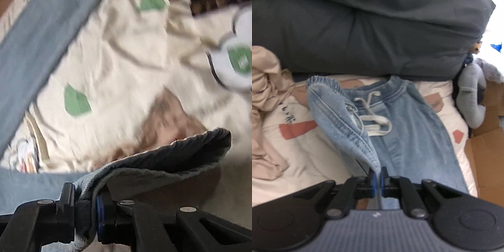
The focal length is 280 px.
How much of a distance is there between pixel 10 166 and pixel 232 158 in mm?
515

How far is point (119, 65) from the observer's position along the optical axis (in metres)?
0.419

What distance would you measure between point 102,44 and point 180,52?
6.12 inches

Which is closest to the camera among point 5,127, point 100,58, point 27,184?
point 100,58

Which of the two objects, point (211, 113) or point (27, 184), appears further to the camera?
point (27, 184)

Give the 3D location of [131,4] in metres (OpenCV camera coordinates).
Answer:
(0.013, -0.191, 0.417)

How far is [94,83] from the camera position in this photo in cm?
45.7

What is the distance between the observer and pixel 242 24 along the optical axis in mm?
291

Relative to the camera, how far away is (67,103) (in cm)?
49.8

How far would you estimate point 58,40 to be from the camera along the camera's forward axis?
0.532 m

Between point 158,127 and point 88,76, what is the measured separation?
0.169 m

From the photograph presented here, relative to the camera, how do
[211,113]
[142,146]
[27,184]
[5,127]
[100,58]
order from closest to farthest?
1. [211,113]
2. [142,146]
3. [100,58]
4. [27,184]
5. [5,127]

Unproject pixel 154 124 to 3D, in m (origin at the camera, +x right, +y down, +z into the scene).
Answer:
(0.038, -0.003, 0.372)

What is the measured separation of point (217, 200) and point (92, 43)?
322mm

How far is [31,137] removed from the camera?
55.9cm

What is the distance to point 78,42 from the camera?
0.490 m

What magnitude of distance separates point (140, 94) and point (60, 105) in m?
0.195

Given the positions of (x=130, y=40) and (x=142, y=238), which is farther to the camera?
(x=130, y=40)

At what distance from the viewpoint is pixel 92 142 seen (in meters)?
0.435

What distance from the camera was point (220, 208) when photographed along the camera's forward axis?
30.3 cm

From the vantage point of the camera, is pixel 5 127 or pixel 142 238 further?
pixel 5 127

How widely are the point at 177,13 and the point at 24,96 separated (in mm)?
391

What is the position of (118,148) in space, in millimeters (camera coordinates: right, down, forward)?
(-10, 32, 394)
